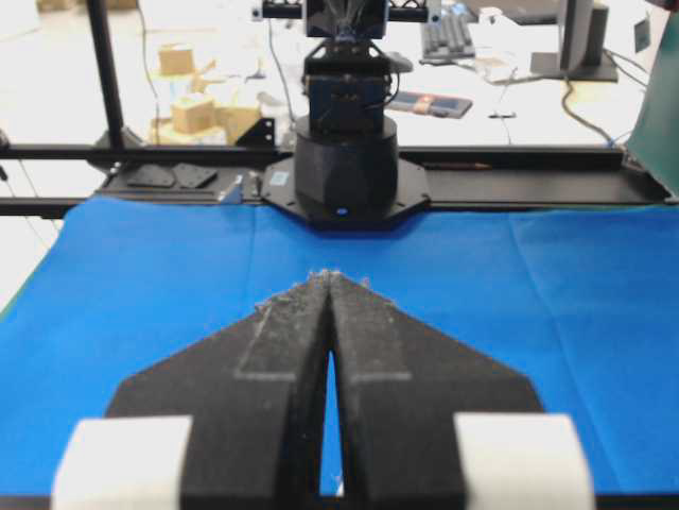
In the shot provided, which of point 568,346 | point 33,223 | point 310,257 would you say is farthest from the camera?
point 33,223

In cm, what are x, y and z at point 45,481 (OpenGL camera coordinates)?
(-19.9, -14.8, -47.1)

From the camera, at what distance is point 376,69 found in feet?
2.365

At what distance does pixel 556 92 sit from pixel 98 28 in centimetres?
82.6

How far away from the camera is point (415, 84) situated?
4.420 feet

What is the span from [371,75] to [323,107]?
6.3 centimetres

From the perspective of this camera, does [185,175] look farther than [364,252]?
Yes

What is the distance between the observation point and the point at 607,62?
4.837 ft

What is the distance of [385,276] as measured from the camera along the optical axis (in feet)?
2.286

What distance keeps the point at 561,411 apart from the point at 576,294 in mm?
171

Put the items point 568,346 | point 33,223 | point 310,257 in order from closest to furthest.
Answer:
1. point 568,346
2. point 310,257
3. point 33,223

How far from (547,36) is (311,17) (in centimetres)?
117.5

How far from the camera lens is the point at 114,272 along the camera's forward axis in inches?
27.62

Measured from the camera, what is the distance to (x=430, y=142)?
107.7 cm

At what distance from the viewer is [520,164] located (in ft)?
3.102

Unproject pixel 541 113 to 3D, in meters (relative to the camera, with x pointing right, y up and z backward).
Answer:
(0.358, 0.265, -1.195)

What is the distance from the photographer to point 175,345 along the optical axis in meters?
0.601

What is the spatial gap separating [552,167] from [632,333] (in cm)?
38.0

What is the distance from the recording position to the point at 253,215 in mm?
808

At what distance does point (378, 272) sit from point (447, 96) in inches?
26.87

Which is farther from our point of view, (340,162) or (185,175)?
(185,175)

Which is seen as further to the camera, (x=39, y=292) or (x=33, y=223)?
(x=33, y=223)

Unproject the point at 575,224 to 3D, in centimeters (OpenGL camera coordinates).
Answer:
(27.1, 4.6, -77.7)
